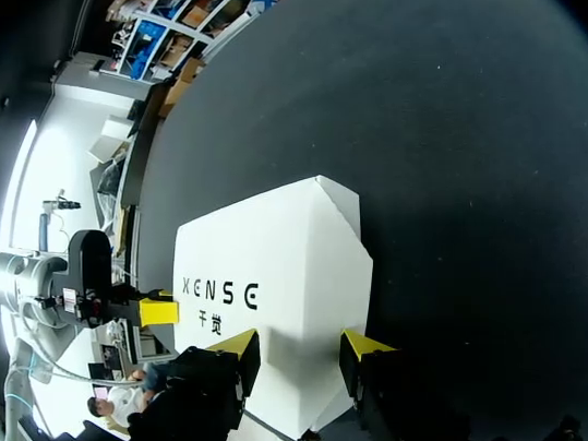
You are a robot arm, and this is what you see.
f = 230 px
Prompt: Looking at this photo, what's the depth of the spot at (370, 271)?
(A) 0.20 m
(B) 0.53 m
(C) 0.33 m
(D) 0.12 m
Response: D

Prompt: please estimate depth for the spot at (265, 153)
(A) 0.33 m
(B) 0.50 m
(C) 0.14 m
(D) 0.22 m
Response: D

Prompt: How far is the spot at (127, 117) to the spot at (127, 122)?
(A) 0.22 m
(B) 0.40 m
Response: A

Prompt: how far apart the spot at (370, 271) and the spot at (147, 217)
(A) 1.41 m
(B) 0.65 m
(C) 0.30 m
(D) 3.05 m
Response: B

